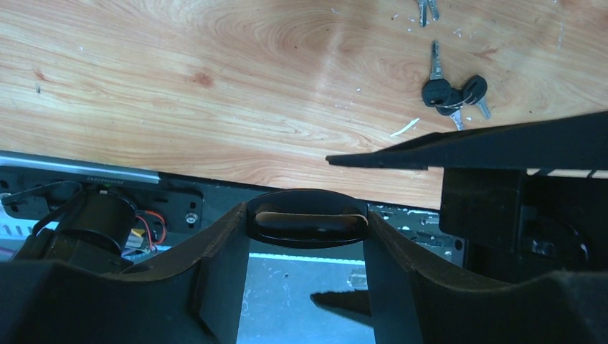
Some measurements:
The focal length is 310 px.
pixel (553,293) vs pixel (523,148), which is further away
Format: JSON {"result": "pixel (523,148)"}
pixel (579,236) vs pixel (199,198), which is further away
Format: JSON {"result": "pixel (199,198)"}
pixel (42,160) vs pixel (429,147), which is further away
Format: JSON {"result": "pixel (42,160)"}
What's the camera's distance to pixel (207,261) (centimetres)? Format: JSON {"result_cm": 8.2}
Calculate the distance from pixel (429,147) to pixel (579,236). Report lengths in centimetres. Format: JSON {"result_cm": 7.6}
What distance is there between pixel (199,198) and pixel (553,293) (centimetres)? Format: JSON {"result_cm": 35.9}
